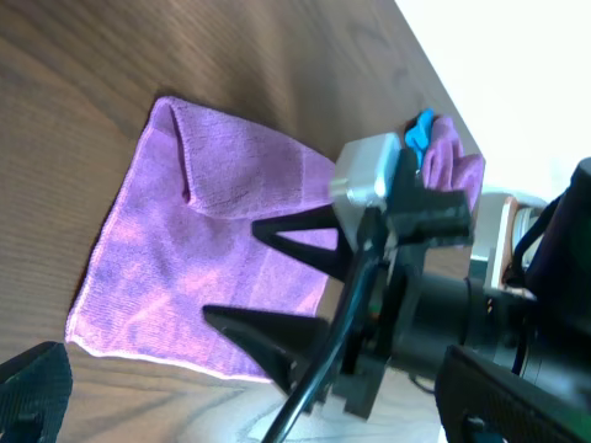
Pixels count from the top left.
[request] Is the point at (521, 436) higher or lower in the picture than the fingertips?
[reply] lower
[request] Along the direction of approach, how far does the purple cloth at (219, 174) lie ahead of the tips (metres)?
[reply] 0.25 metres
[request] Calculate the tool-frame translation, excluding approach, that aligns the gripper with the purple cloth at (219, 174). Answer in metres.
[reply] left: 0.02 metres and down: 0.04 metres
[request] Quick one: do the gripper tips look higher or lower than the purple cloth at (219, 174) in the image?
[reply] lower
